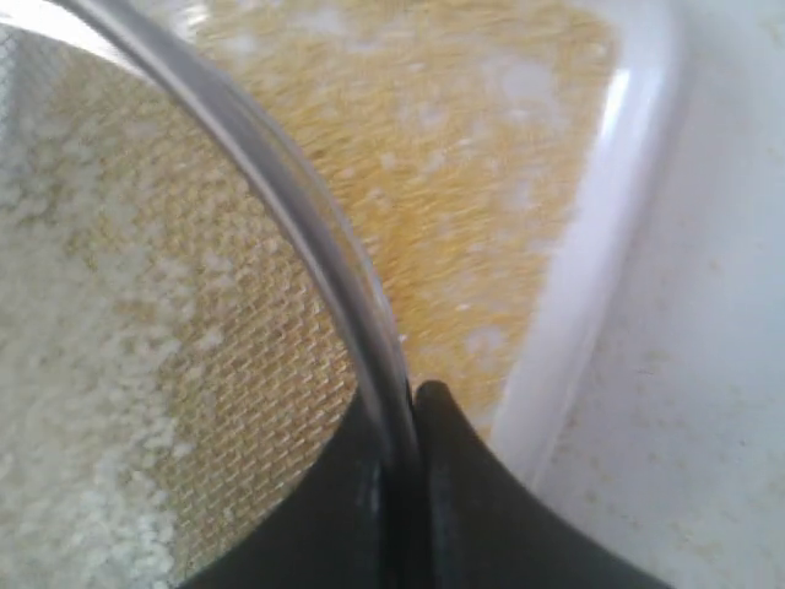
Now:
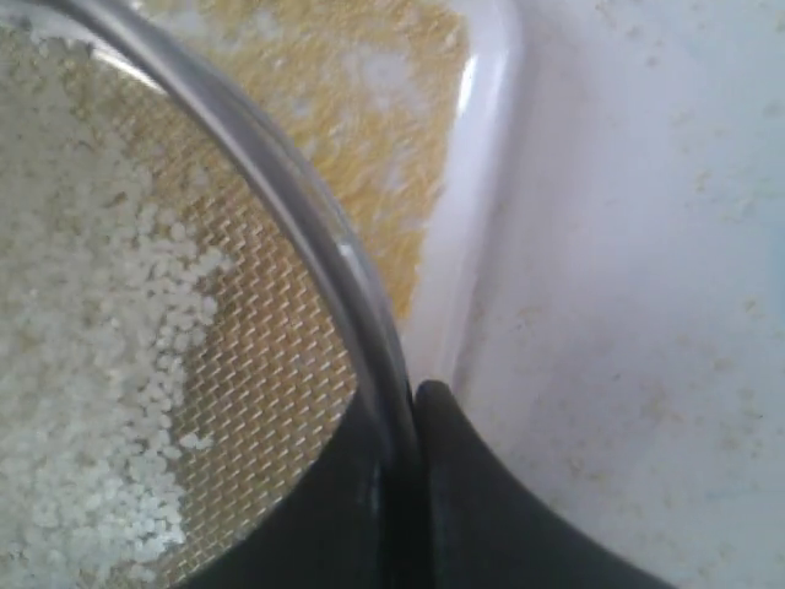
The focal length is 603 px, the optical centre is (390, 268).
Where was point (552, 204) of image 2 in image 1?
[697, 237]
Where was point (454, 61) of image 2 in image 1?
[602, 75]
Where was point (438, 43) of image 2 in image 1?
[587, 54]
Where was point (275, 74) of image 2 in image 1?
[409, 78]
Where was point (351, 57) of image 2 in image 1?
[491, 64]
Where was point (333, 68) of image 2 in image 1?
[470, 75]
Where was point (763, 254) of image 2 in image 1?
out of view
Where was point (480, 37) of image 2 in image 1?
[634, 50]
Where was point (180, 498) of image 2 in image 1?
hidden
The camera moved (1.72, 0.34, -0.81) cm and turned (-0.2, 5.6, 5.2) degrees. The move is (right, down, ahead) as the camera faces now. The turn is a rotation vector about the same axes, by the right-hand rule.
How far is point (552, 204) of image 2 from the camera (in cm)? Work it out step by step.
In image 1: (697, 237)
Lens distortion: small
Without the rotation = (697, 237) rotated by (0.2, -5.6, -5.2) degrees = (622, 212)
Parallax in x = 622 - 552 = 70 px
Pixels from centre = 622 - 390 = 232 px
Depth = (focal length · move right - pixels from centre · move ahead) / parallax = (603 · 1.72 - 232 · (-0.81)) / 70 = (1037.16 - (-187.92)) / 70 = 1225.08 / 70 = 17.5 cm
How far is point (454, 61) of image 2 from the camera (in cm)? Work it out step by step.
In image 1: (602, 75)
Lens distortion: small
Without the rotation = (602, 75) rotated by (0.2, -5.6, -5.2) degrees = (520, 63)
Parallax in x = 520 - 454 = 66 px
Pixels from centre = 520 - 390 = 130 px
Depth = (focal length · move right - pixels from centre · move ahead) / parallax = (603 · 1.72 - 130 · (-0.81)) / 66 = (1037.16 - (-105.3)) / 66 = 1142.46 / 66 = 17.3 cm
